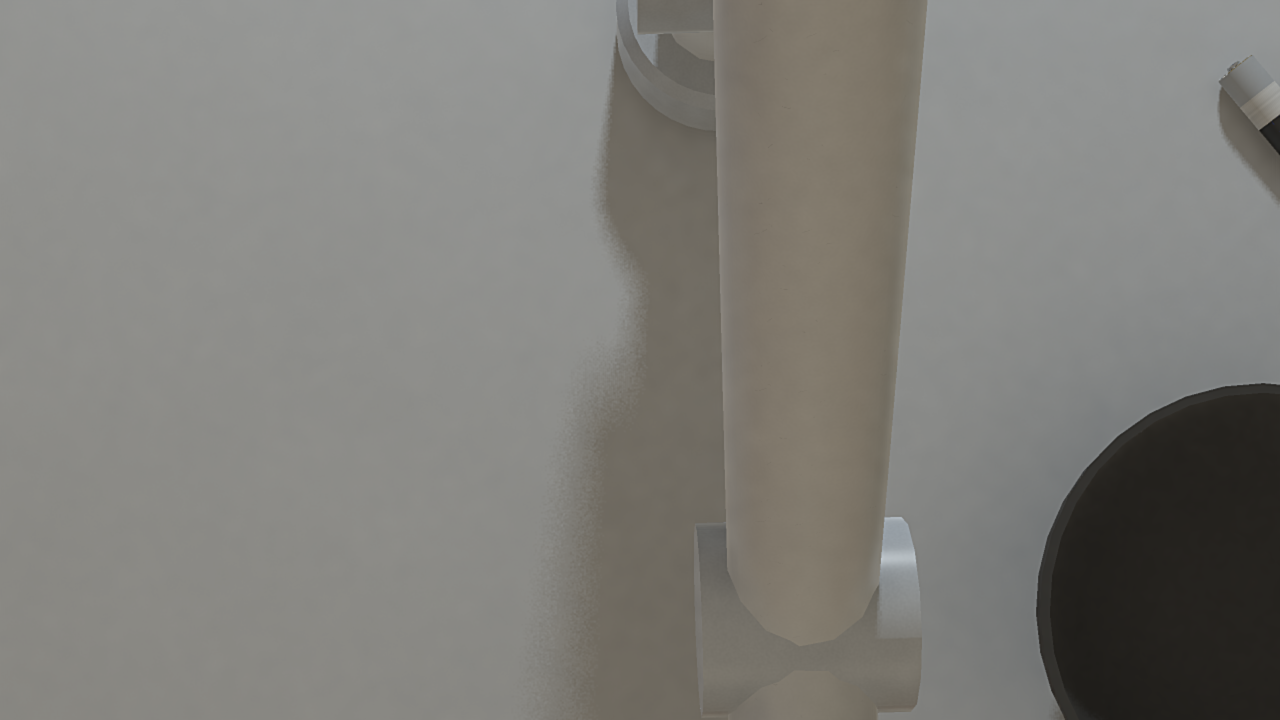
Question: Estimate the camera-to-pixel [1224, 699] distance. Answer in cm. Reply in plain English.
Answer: The camera is 59.9 cm from pixel [1224, 699].

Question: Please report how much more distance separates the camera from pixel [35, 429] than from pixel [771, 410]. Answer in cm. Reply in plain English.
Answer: It's 19.5 cm farther away.

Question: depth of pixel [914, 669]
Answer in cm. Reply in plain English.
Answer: The camera is 49.0 cm from pixel [914, 669].

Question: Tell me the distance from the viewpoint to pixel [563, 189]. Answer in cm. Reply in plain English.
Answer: It's 62.5 cm away.

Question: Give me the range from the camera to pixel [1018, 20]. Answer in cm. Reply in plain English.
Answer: Somewhere near 63.3 cm.

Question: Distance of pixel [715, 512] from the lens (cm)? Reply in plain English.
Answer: It's 61.1 cm away.

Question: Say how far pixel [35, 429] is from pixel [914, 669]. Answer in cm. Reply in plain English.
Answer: It comes to 31.2 cm.

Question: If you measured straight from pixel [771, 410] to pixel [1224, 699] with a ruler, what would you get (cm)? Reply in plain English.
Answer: Close to 26.4 cm.

